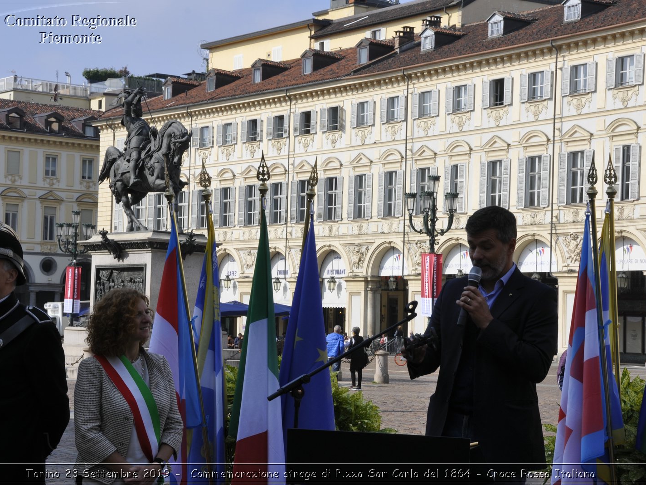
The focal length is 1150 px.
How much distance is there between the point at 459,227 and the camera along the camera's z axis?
3996cm

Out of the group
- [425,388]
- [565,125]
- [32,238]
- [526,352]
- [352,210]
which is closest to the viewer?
[526,352]

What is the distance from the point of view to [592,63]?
36.6m

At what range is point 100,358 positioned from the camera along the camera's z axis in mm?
4963

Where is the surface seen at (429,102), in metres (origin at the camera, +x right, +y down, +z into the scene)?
(3.86, -5.05, 41.67)

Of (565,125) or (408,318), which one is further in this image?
(565,125)

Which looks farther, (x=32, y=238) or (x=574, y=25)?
(x=32, y=238)

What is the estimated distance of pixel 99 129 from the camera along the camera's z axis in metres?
58.3

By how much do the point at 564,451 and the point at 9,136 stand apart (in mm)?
56296

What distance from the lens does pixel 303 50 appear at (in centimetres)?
5206

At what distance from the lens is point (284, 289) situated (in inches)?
1790

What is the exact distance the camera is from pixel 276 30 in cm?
5364

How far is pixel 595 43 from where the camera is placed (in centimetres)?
3637

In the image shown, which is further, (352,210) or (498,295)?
(352,210)

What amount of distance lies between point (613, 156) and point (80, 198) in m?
35.2

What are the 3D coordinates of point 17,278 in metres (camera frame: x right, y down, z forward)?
(-1.30, 0.15, 4.90)

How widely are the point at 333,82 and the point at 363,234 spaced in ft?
20.0

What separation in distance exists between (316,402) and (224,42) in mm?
50543

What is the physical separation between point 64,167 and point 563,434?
2263 inches

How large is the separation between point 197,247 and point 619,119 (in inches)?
993

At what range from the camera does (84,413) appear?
16.0 ft

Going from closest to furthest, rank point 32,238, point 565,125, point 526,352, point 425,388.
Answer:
1. point 526,352
2. point 425,388
3. point 565,125
4. point 32,238

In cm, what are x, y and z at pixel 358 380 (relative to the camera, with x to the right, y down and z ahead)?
(72, 280, 2349)
